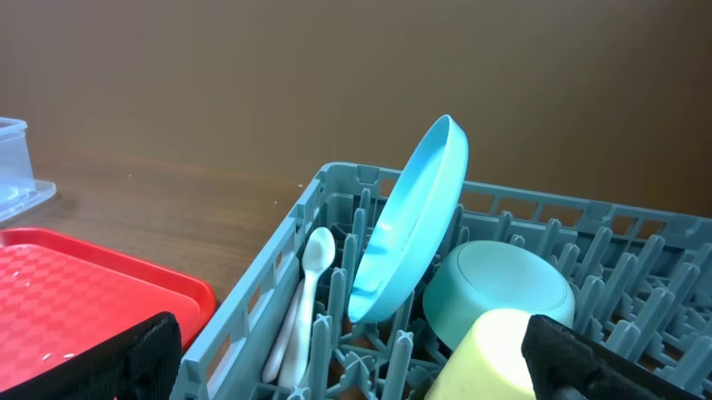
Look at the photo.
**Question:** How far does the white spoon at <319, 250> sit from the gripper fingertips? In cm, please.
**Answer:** The white spoon at <319, 250> lies roughly 27.2 cm from the fingertips.

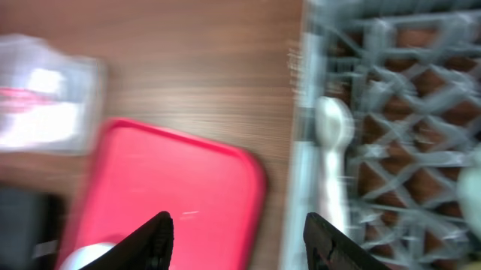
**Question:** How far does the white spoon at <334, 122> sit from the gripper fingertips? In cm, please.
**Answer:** The white spoon at <334, 122> lies roughly 18.1 cm from the fingertips.

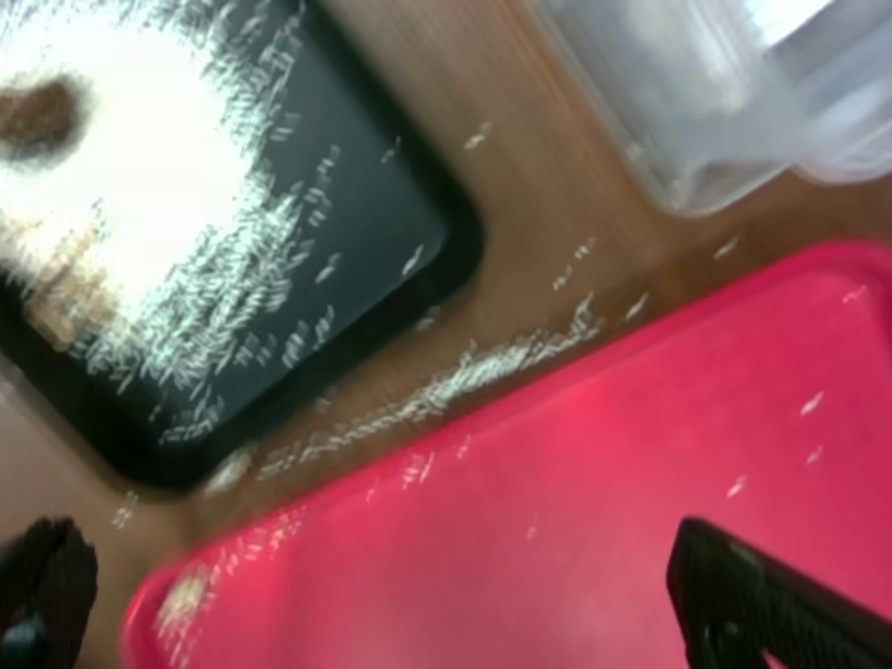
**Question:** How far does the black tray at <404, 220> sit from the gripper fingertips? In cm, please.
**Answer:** The black tray at <404, 220> lies roughly 18.5 cm from the fingertips.

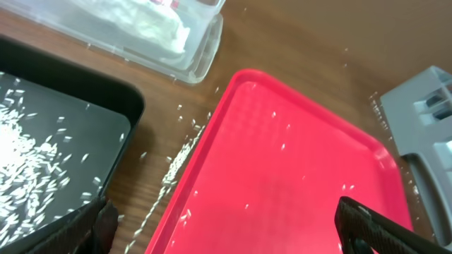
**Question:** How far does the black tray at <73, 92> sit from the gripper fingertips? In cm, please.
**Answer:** The black tray at <73, 92> lies roughly 20.8 cm from the fingertips.

